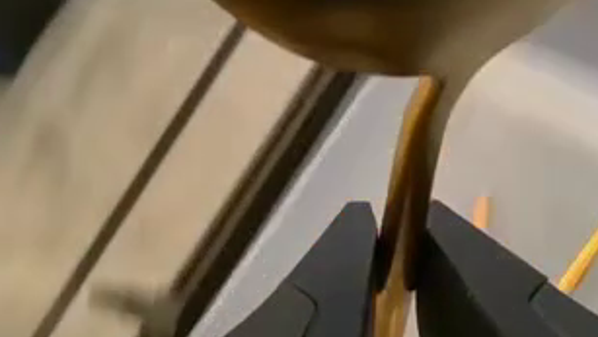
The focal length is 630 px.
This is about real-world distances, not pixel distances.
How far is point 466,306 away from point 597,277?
8.74 inches

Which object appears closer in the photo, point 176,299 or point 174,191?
point 176,299

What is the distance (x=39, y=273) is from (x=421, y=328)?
2.08 m

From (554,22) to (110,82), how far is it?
201.9 cm

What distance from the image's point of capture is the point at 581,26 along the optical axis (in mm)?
309

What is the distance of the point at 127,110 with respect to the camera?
6.726ft

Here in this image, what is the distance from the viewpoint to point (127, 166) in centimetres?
193.9

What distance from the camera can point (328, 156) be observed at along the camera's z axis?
14.60 inches

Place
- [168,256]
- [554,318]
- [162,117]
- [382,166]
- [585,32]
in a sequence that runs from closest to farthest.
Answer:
[554,318]
[585,32]
[382,166]
[168,256]
[162,117]

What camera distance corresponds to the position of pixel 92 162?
205.4 cm

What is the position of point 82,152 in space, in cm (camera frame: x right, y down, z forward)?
(-70.5, -5.4, 210.2)

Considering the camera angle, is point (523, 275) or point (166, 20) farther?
point (166, 20)

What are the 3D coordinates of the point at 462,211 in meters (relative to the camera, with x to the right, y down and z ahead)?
(0.081, 0.021, 0.312)

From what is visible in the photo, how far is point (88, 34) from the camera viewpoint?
2.38 meters

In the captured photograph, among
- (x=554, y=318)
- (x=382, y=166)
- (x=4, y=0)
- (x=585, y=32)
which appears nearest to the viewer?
(x=554, y=318)

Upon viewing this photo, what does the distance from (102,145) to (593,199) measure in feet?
6.36

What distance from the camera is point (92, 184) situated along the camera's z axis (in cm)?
200.8

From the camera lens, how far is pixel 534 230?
28.7 centimetres

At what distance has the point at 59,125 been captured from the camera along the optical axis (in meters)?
2.25

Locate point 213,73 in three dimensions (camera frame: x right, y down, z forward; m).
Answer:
(-0.254, -0.287, 1.887)

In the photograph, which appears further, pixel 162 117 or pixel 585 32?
pixel 162 117

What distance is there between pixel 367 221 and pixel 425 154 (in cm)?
1.4
